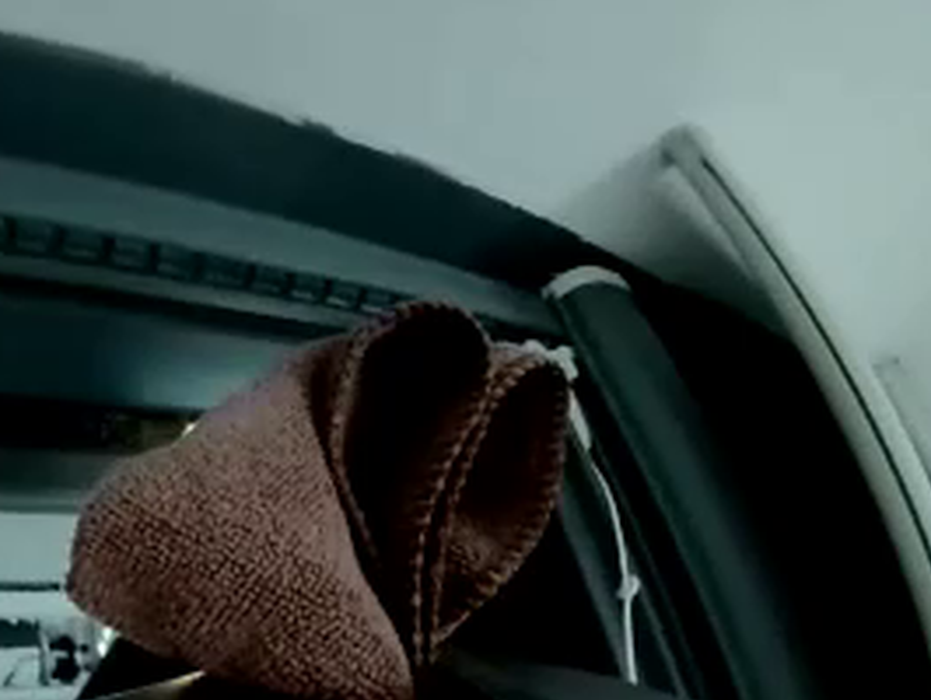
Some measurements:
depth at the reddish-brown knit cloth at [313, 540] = 8.8cm
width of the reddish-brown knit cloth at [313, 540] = 6.5cm
